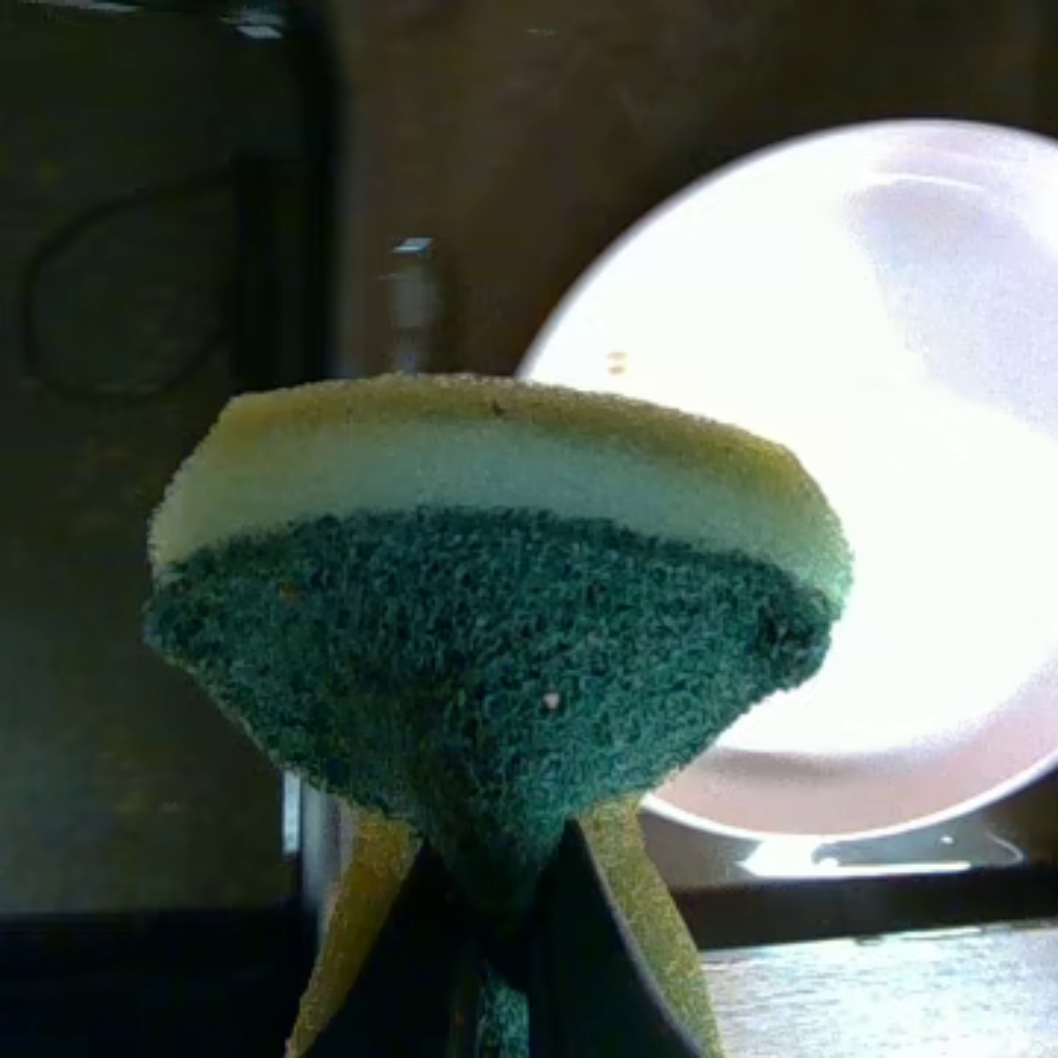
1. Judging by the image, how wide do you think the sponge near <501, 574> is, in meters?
~0.052 m
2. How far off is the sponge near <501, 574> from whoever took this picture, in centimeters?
~7.7 cm
